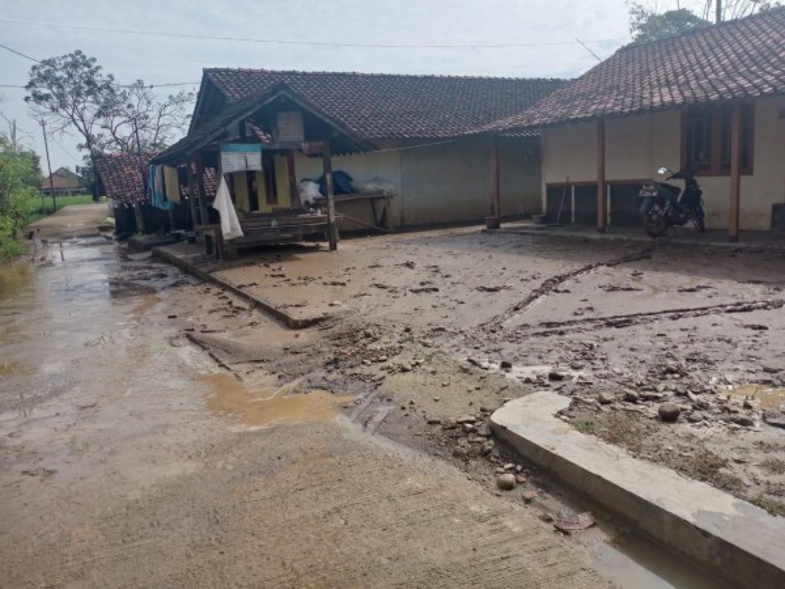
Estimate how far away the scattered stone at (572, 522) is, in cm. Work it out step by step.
Edge pixels: (553, 526), (595, 520)
Physical span ≈ 20.8 cm
Apparent span = √((595 − 553)² + (526 − 520)²) = 42 px
Focal length ≈ 670 px
Distance = focal length × physical span ÷ apparent span = 670 × 20.8 ÷ 42 = 331.8 cm
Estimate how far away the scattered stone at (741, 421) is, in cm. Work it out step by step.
Edge pixels: (728, 418), (755, 423)
Physical span ≈ 16.9 cm
Apparent span = √((755 − 728)² + (423 − 418)²) = 27 px
Distance = focal length × physical span ÷ apparent span = 670 × 16.9 ÷ 27 = 419.4 cm
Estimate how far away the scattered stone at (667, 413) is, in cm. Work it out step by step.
Edge pixels: (657, 412), (681, 412)
Physical span ≈ 14.9 cm
Apparent span = 681 − 657 = 24 px
Distance = focal length × physical span ÷ apparent span = 670 × 14.9 ÷ 24 = 416.0 cm
